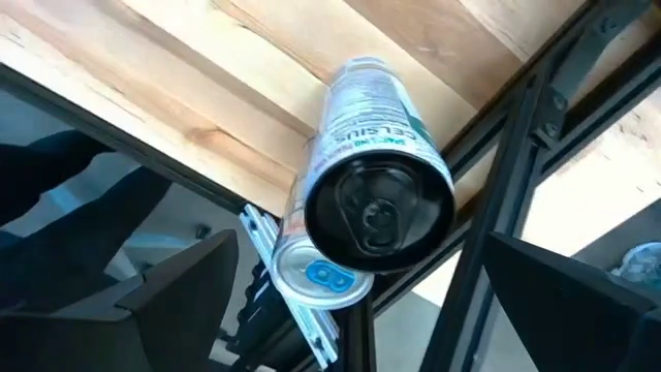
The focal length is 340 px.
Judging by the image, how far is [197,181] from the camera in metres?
0.301

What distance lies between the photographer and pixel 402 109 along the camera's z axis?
0.142m

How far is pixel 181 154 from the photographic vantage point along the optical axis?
288 millimetres

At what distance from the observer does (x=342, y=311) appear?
0.901 ft

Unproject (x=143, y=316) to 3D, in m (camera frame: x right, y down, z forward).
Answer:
(-0.035, 0.024, 0.060)

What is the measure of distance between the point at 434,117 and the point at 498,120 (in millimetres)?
46

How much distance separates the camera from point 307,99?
0.260m

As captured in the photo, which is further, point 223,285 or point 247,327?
point 247,327

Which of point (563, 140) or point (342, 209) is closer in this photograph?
point (342, 209)

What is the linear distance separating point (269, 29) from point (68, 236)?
0.639m

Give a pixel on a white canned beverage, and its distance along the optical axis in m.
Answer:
[375, 155], 0.112 m

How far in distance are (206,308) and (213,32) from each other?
21.2 cm

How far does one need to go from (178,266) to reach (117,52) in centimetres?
23.9

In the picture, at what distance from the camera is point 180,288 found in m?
0.072

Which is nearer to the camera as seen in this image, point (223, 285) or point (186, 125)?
point (223, 285)

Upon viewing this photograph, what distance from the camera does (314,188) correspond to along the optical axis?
11.8 cm

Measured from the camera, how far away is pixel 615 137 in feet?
0.877

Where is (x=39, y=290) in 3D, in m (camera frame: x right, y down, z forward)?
(-0.462, 0.163, 0.515)
